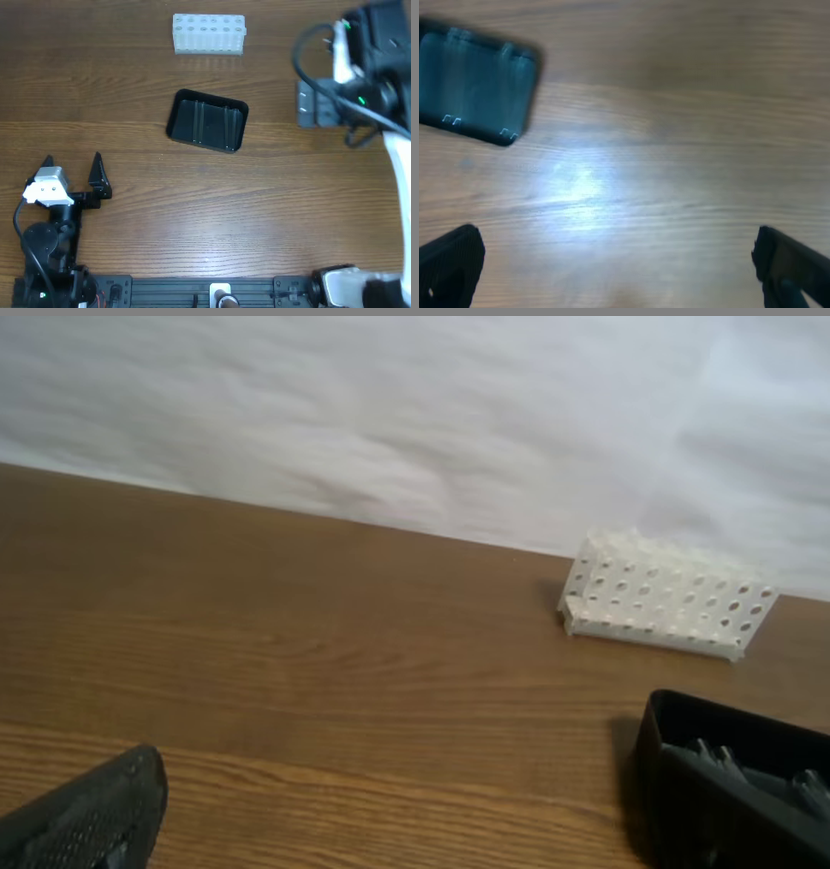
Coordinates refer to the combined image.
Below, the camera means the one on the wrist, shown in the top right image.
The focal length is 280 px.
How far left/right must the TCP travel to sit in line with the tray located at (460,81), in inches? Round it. 9 left
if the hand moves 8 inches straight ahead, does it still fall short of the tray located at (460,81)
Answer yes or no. yes
